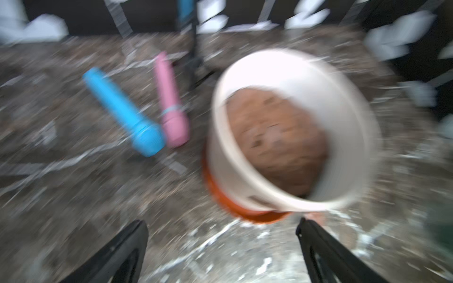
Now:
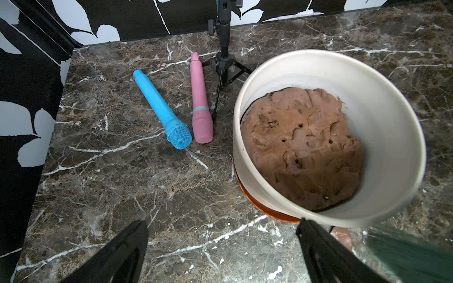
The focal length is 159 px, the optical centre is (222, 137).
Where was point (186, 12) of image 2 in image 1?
[145, 14]
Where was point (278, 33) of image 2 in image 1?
[237, 43]
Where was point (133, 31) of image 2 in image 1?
[80, 30]
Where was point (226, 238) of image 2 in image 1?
[211, 242]
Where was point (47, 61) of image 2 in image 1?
out of view
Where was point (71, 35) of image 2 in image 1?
out of view
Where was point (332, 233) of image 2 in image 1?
[304, 214]
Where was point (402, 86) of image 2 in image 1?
hidden
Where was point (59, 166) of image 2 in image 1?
out of view
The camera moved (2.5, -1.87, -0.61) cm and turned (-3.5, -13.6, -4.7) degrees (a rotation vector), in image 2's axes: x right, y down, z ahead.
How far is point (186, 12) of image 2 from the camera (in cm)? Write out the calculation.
Match in image 1: (145, 14)
Lens distortion: small, but non-square pixels can throw off triangulation
Estimated depth ≈ 45.5 cm
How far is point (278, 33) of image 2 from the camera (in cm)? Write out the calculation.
Match in image 1: (237, 43)
Lens distortion: small, but non-square pixels can throw off triangulation
Estimated depth ≈ 45.8 cm
